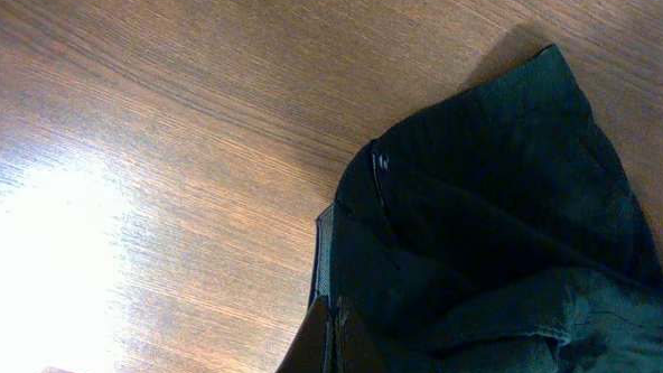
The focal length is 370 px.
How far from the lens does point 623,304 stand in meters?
0.339

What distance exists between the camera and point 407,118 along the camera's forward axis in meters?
0.317

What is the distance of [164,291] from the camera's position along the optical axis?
0.353 m

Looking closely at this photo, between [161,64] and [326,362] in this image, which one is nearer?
[326,362]

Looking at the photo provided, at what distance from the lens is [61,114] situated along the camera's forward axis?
30.8cm

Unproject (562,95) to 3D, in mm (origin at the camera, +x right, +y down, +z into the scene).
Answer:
(202, -79, 311)

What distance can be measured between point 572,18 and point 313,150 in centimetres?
24.7

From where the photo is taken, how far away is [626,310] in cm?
34.2

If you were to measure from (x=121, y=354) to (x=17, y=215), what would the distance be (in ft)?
0.542

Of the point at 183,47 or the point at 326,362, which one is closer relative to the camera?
the point at 326,362

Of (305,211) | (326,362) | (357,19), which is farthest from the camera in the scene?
(305,211)

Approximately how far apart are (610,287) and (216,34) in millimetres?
420

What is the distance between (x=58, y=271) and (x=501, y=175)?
1.385 feet

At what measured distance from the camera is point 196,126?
314 mm

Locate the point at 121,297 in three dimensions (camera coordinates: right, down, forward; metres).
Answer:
(-0.203, 0.107, 0.354)

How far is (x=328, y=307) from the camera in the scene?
8.4 cm

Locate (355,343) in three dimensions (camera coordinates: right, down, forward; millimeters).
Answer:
(5, 29, 68)

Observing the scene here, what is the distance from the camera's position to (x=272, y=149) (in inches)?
12.64

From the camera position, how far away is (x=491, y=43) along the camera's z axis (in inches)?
11.94

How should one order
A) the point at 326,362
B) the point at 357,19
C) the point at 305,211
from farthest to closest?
1. the point at 305,211
2. the point at 357,19
3. the point at 326,362

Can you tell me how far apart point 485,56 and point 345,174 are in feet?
0.514

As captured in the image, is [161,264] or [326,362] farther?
[161,264]

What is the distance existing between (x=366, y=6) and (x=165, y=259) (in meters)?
0.288
